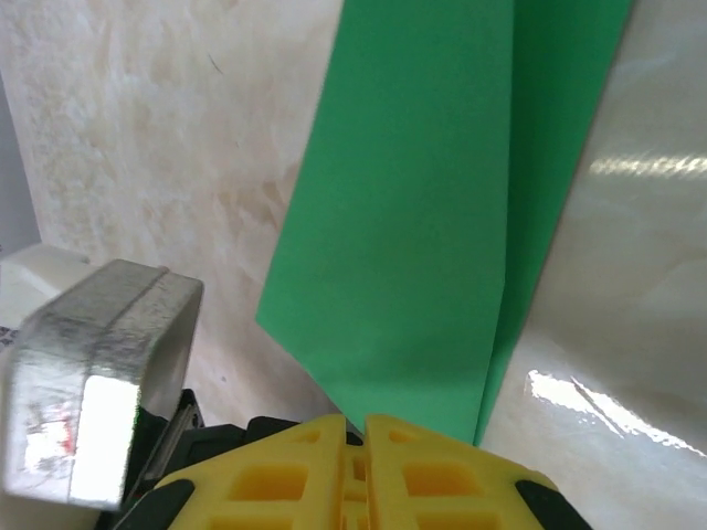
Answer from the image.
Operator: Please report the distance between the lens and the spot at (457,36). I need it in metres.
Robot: ~0.099 m
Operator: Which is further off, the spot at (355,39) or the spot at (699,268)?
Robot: the spot at (355,39)
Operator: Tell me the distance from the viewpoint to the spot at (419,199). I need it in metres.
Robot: ~0.112 m
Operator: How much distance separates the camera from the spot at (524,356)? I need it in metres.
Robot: ~0.107 m
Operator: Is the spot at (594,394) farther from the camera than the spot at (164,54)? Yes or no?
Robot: no
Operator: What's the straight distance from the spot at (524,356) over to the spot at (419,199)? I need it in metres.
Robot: ~0.047 m
